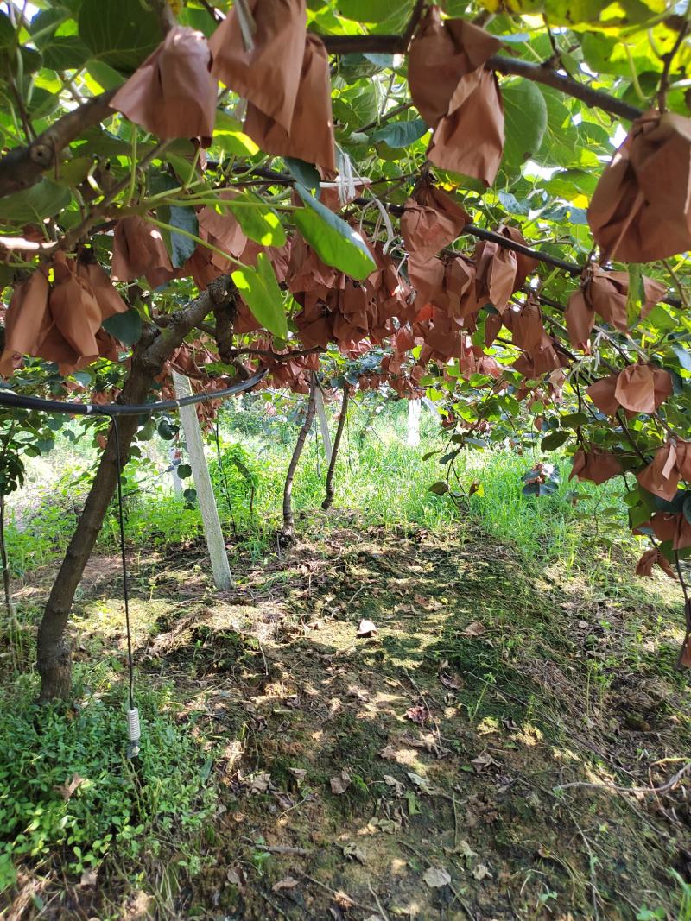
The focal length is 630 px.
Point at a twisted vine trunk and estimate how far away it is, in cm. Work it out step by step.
Location: (104, 493)
Edges: (41, 699), (225, 275)
Apparent size = sqrt((225 - 41)**2 + (699 - 275)**2) = 462 px
True size ~ 150.8 cm
Distance from the camera = focal length * true size / apparent size = 630 * 150.8 / 462 = 205.6 cm
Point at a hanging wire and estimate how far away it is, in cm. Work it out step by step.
Location: (126, 598)
Edges: (115, 418), (135, 755)
Apparent size = sqrt((135 - 115)**2 + (755 - 418)**2) = 338 px
True size ~ 99.1 cm
Distance from the camera = focal length * true size / apparent size = 630 * 99.1 / 338 = 184.7 cm
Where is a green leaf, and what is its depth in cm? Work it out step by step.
Location: (332, 237)
Edges: (294, 186), (368, 274)
Apparent size = sqrt((368 - 294)**2 + (274 - 186)**2) = 115 px
True size ~ 16.4 cm
Distance from the camera = focal length * true size / apparent size = 630 * 16.4 / 115 = 89.8 cm
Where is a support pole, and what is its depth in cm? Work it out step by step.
Location: (204, 487)
Edges: (176, 371), (225, 590)
Apparent size = sqrt((225 - 176)**2 + (590 - 371)**2) = 224 px
True size ~ 126.7 cm
Distance from the camera = focal length * true size / apparent size = 630 * 126.7 / 224 = 356.3 cm
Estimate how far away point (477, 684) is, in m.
2.881
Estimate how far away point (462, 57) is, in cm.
72.5
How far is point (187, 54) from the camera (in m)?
0.672
